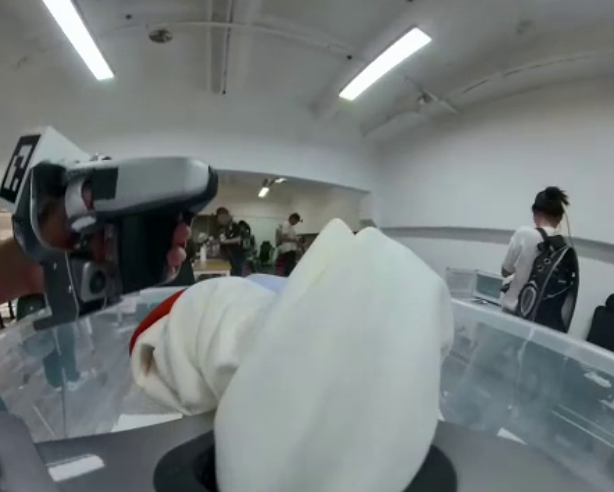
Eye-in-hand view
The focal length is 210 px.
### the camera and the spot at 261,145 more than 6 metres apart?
No.

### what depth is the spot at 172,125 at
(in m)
2.55

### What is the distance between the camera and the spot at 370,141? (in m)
3.65

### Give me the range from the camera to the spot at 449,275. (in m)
1.55

